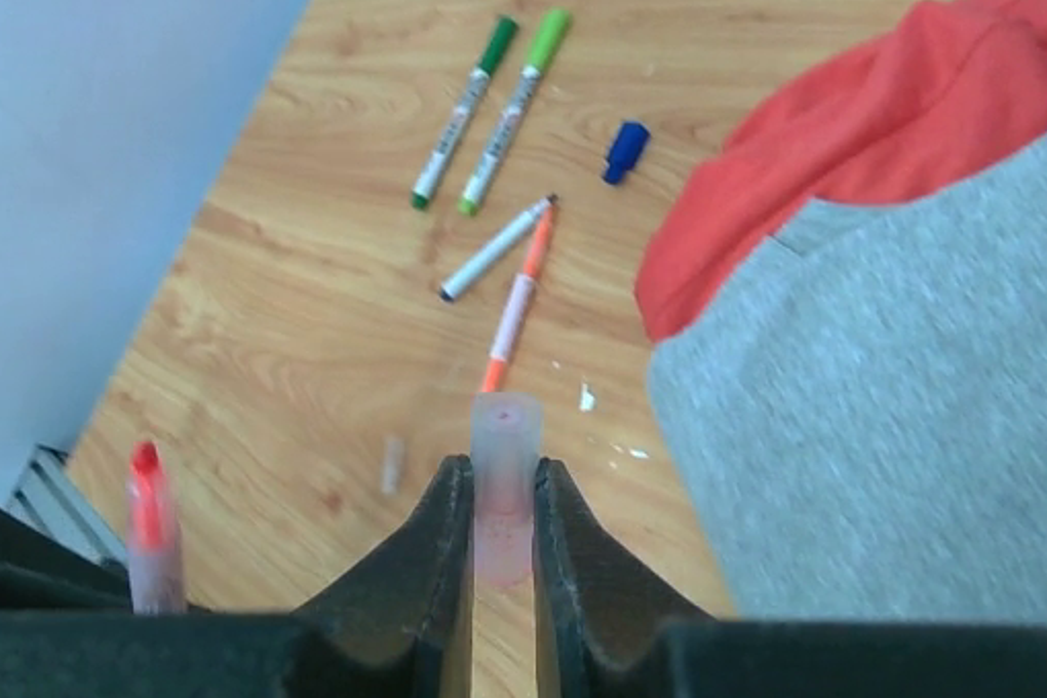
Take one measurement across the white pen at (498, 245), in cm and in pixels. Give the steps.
True span ≈ 8.6 cm
Endpoints: (441, 298), (554, 195)
Span in pixels = √((554 - 441)² + (298 - 195)²) = 153 px
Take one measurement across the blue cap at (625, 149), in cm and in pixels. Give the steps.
True span ≈ 3.3 cm
Endpoints: (609, 180), (639, 124)
Span in pixels = √((639 - 609)² + (180 - 124)²) = 64 px
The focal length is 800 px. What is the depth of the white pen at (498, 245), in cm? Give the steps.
Distance = focal length × true span / span in pixels = 800 × 8.6 / 153 = 45.0 cm
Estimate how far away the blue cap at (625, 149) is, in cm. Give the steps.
Distance = focal length × true span / span in pixels = 800 × 3.3 / 64 = 41.2 cm
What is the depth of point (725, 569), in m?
0.292
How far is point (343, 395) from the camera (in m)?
0.497
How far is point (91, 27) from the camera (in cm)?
66.4
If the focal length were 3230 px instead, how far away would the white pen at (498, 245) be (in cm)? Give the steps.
Distance = focal length × true span / span in pixels = 3230 × 8.6 / 153 = 181.6 cm
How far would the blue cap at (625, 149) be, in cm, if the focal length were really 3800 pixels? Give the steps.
Distance = focal length × true span / span in pixels = 3800 × 3.3 / 64 = 195.9 cm
